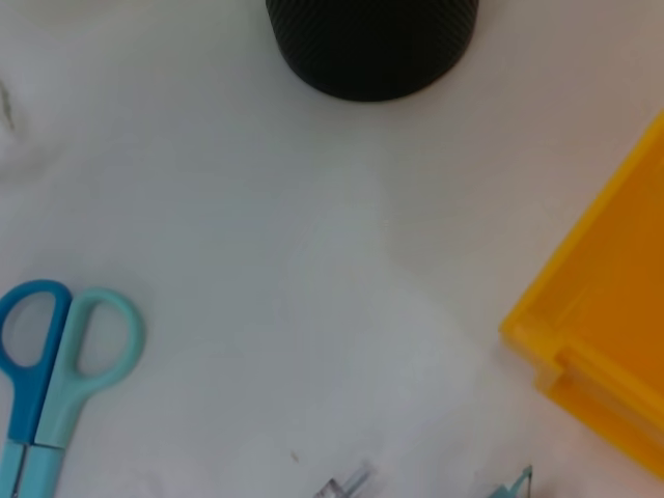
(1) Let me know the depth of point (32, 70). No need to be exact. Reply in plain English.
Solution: Seen from the camera, point (32, 70) lies at a depth of 10 inches.
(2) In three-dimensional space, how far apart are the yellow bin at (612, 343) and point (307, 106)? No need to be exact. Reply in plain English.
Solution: Point (307, 106) lies at a distance from the yellow bin at (612, 343) of about 5 inches.
